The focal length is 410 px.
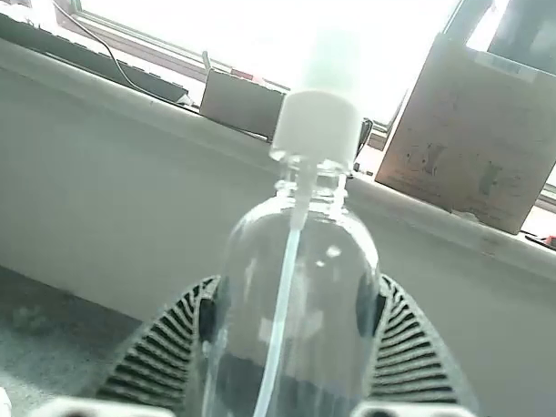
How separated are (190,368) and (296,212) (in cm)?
5.2

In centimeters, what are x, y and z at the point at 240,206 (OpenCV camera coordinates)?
(-4.6, -0.3, 50.4)

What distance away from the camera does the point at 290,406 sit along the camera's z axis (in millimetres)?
121

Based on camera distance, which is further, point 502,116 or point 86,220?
point 86,220

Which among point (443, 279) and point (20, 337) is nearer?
point (20, 337)

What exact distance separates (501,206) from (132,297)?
46.3 cm

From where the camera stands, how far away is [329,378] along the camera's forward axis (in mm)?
125

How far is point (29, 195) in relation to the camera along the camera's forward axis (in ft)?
1.725

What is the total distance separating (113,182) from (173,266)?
0.128 metres

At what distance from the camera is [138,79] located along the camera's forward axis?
495 mm

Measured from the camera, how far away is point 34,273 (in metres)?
0.539

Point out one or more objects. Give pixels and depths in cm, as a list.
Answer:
- bottle [296, 288]: 12.0 cm

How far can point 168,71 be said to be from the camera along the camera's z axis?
0.649 m

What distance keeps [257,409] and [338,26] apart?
117 mm

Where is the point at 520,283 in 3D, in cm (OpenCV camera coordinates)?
(28.7, 8.9, 48.3)

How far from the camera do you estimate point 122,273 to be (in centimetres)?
52.9

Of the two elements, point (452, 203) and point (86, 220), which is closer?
point (452, 203)

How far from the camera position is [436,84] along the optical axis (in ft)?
1.489
